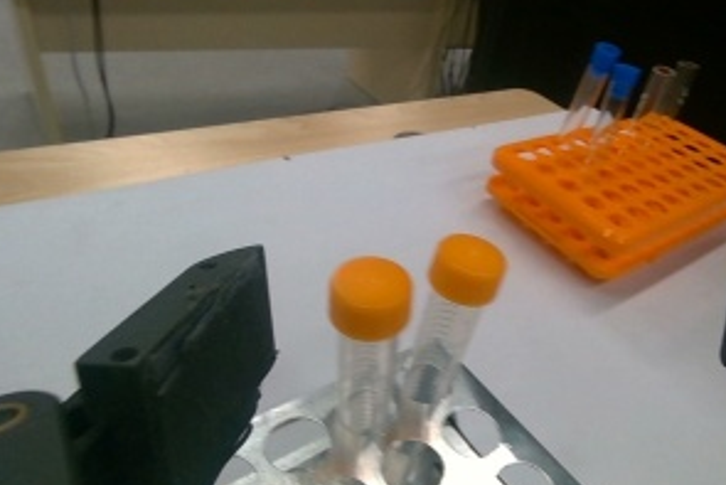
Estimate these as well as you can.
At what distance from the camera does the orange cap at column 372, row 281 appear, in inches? 5.2
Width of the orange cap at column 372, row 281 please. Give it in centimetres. 1.9
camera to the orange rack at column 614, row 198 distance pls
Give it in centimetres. 38.0
